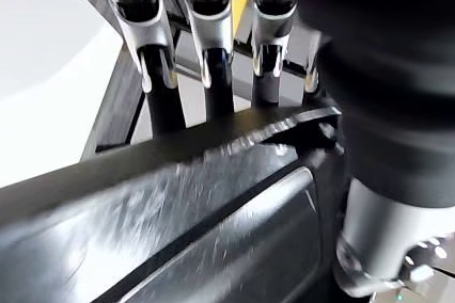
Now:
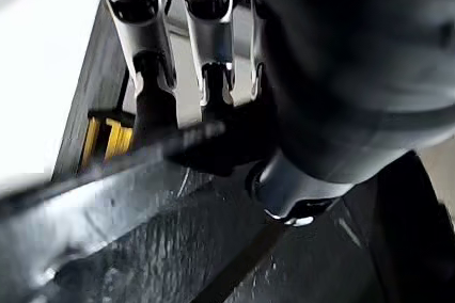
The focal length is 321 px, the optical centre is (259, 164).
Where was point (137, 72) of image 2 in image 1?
on the gripper
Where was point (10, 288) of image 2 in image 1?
on the gripper
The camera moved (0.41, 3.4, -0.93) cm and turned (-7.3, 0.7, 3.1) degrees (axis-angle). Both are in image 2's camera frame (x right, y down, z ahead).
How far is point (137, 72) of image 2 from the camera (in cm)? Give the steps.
Match in image 1: it moves with the camera, so can't triangulate
Depth ≈ 13.5 cm
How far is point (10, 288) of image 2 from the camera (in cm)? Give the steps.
Match in image 1: it moves with the camera, so can't triangulate
Depth ≈ 7.4 cm
